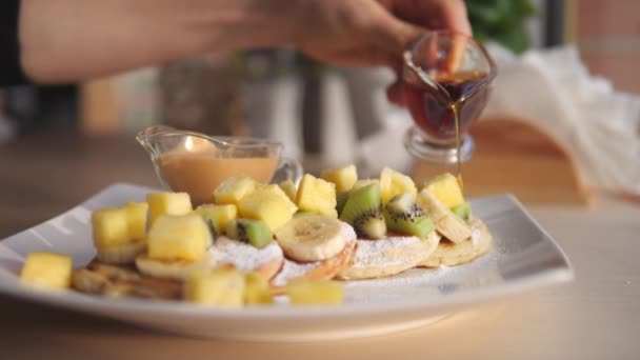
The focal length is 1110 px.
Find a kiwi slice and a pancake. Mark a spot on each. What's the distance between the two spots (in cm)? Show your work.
Kiwi slice: pixel (365, 212), depth ≈ 57.4 cm
Pancake: pixel (388, 256), depth ≈ 55.9 cm
Gap in the image plane ≈ 2.4 cm
Depth gap = 57.4 − 55.9 = 1.5 cm
Distance = √(gap in the image plane² + depth gap²) = √(2.4² + 1.5²) = 2.8 cm
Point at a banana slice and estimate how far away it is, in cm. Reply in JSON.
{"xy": [170, 267], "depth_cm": 49.1}
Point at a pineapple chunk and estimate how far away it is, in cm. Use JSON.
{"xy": [178, 238], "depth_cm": 49.2}
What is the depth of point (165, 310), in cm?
43.7
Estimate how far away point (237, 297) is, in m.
0.462
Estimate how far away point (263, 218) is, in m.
0.531
